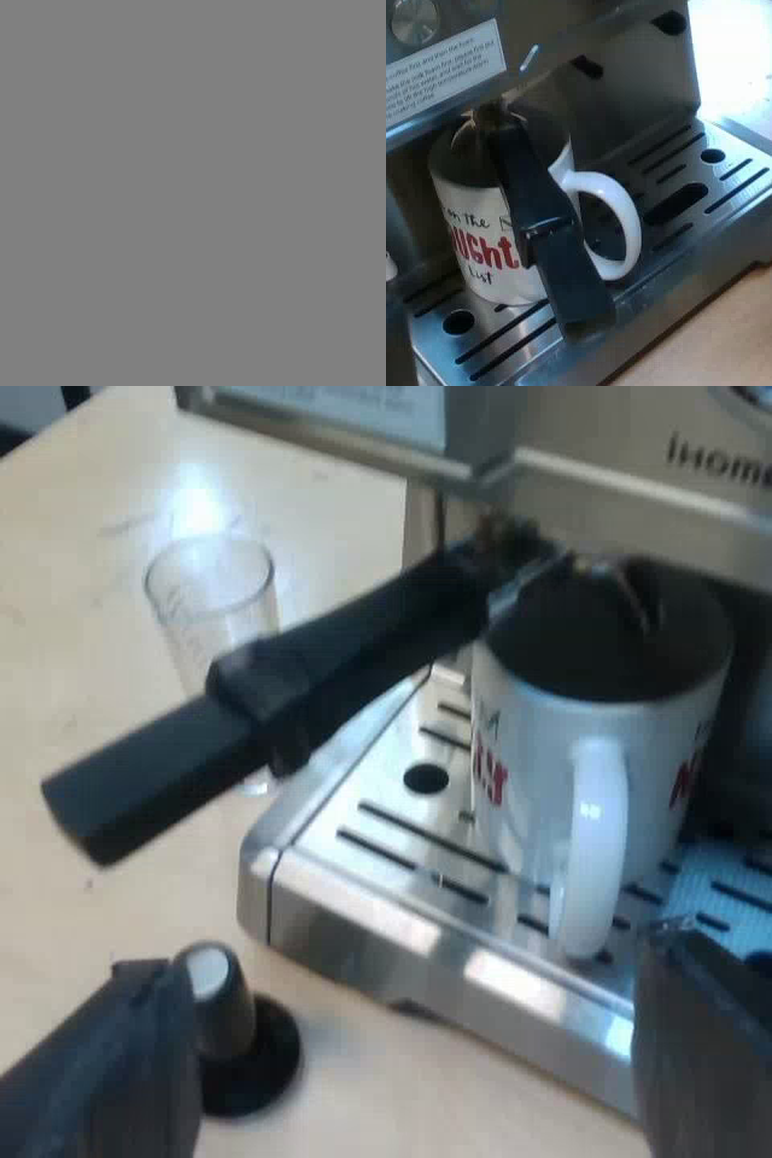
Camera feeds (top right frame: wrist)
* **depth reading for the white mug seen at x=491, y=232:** 41 cm
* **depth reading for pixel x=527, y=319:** 44 cm
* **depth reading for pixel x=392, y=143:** 29 cm
